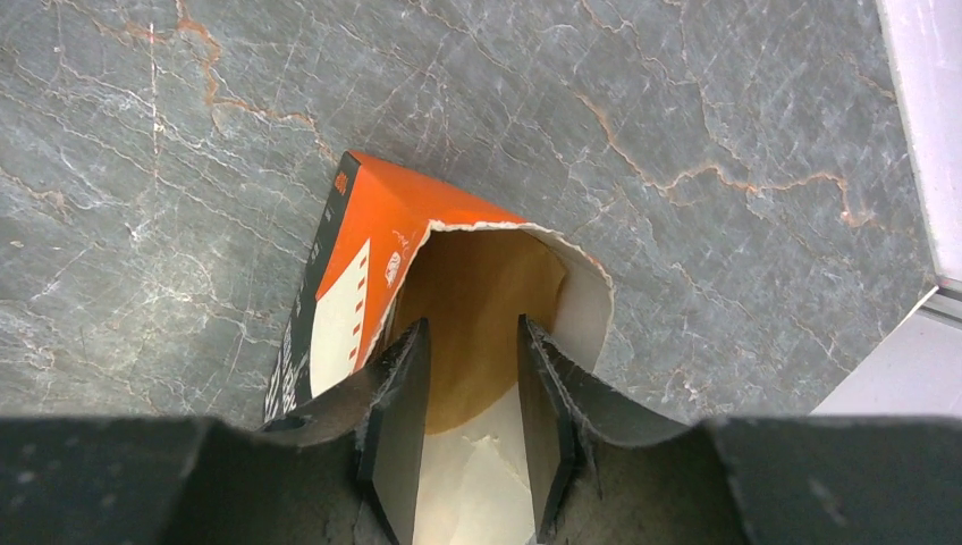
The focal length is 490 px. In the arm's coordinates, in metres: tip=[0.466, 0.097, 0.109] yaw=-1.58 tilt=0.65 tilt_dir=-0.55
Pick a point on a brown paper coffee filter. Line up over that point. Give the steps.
Brown paper coffee filter: pixel (486, 275)
Spot straight below the gripper: (434, 284)
Error right in the image ≈ 0.014 m
Error up in the image ≈ 0.007 m
Image right, in the arm's axes = (cos(yaw), sin(yaw)) = (cos(-1.58), sin(-1.58)) = (-0.009, -1.000)
Image up, in the arm's axes = (-sin(yaw), cos(yaw)) = (1.000, -0.009)
Move = error right × image right + error up × image up = 0.014 × (-0.009, -1.000) + 0.007 × (1.000, -0.009) = (0.007, -0.014) m
Goal = tip + move = (0.466, 0.097) + (0.007, -0.014) = (0.473, 0.083) m
Distance to move = √(0.007² + (-0.014)²) = 0.016 m
Lined up before moving (within 0.02 m)? 0.016 < 0.02, so yes
